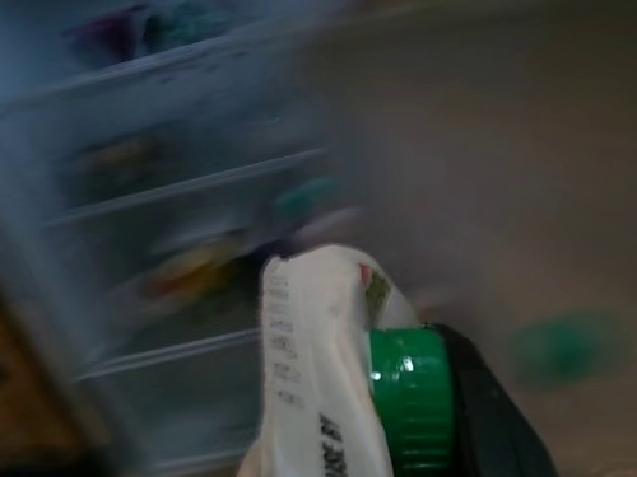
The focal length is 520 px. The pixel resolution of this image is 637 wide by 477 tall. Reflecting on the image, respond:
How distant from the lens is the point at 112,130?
89.8 centimetres

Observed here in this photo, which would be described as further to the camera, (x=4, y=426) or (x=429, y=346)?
(x=4, y=426)

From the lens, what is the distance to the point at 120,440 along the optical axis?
90.9cm

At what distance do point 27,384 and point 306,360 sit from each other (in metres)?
0.992

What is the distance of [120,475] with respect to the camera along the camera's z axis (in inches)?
36.46

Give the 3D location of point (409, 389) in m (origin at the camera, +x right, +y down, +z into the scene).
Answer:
(0.013, 0.021, 0.072)

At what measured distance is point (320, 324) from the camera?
0.252 ft

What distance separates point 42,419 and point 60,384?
0.314 feet

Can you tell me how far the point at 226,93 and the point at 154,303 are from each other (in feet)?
1.254

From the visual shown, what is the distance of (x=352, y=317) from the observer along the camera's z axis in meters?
0.080

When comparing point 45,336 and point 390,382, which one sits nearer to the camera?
point 390,382

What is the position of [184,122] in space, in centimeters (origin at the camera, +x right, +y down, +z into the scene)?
(-22.4, -19.4, 88.4)

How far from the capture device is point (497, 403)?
0.236 ft

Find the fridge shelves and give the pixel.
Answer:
[181,197]

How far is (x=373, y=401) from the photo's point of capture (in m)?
0.070

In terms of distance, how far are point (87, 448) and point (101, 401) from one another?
0.122 meters

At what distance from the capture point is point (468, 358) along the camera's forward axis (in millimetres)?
78
